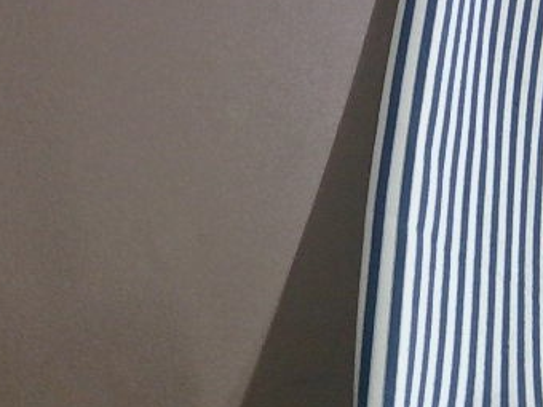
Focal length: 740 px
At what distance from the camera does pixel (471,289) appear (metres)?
0.230m

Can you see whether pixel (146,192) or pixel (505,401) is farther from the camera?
Pixel (505,401)

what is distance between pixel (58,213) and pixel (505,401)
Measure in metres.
0.147m

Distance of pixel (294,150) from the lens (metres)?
0.196m

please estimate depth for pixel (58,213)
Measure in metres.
0.169m

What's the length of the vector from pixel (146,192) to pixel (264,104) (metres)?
0.040m

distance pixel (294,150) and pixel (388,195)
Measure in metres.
0.034m

